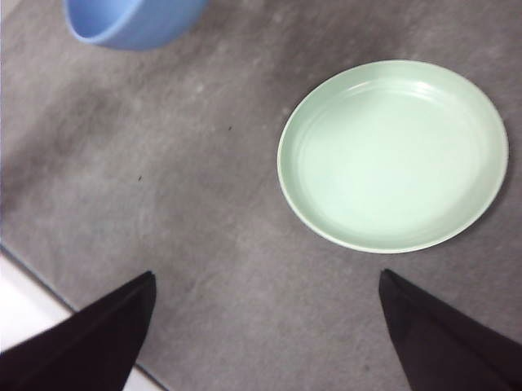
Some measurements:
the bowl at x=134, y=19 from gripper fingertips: 0.220 m
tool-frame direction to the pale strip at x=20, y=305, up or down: down
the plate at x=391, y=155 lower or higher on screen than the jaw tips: higher
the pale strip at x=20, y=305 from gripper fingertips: 0.408 m
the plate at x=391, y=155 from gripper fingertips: 0.271 m
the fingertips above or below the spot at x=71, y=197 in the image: below
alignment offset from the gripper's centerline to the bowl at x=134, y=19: 0.092 m to the left, 0.092 m up
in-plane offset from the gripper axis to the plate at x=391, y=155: 0.120 m to the right, 0.022 m down
